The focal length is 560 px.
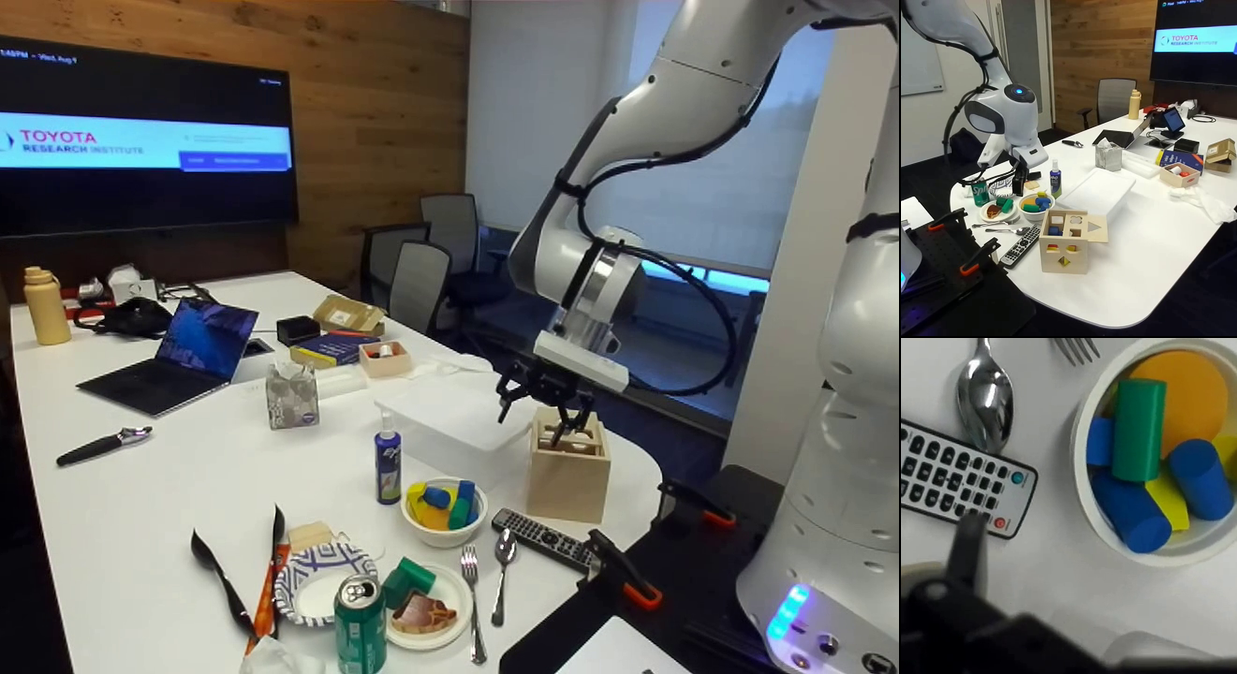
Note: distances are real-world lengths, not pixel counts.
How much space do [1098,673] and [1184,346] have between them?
0.997 ft

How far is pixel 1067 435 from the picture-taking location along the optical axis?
389 millimetres

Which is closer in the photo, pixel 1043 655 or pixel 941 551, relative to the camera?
pixel 1043 655

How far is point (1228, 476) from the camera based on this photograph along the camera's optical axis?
0.393m

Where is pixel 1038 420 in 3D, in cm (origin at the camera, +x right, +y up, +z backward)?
(-2.1, 5.8, -37.8)

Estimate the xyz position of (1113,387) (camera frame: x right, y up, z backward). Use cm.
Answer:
(2.9, 7.7, -36.4)

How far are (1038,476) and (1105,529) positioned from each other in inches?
2.68

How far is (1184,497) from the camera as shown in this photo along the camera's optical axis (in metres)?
0.385

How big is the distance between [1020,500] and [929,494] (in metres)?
0.059

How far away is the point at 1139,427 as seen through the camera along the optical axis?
34.5 cm

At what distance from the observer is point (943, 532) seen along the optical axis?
36.9 centimetres

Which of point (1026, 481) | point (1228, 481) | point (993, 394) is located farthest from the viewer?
point (1228, 481)

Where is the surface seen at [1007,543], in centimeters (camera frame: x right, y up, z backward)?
(-4.3, -2.6, -38.9)

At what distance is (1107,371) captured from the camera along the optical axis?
326mm

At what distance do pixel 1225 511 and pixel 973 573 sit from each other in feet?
0.966

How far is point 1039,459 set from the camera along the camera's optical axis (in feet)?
1.262

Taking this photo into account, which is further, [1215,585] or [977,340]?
[1215,585]

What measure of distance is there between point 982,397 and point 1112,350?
0.108 m

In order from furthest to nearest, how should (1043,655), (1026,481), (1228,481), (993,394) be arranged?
1. (1228,481)
2. (1026,481)
3. (993,394)
4. (1043,655)

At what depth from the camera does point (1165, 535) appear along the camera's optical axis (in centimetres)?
35.0

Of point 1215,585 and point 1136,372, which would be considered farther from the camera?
point 1215,585

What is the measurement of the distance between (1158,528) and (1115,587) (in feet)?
0.335

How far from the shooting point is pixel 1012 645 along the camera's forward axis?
92 mm
